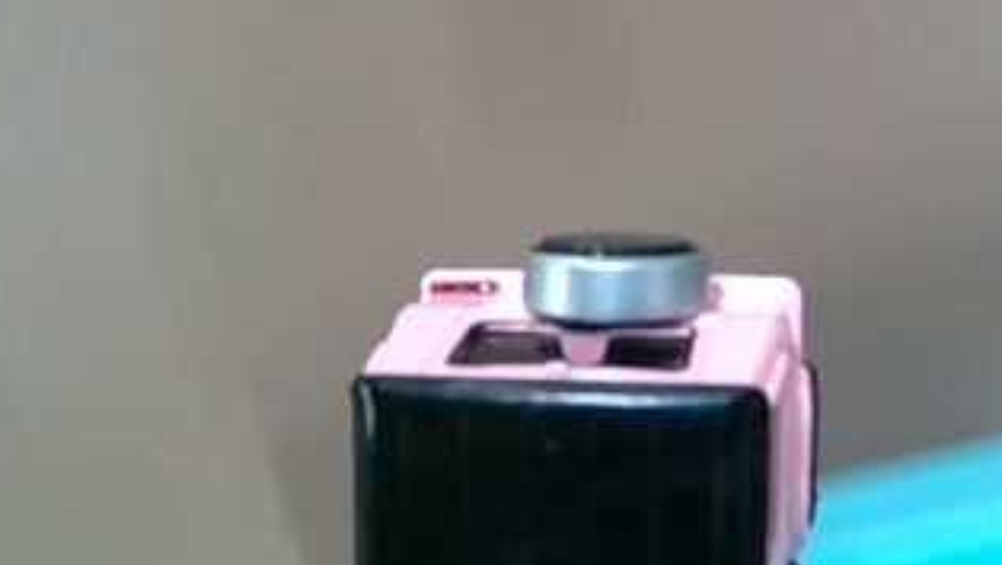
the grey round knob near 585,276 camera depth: 14 centimetres.
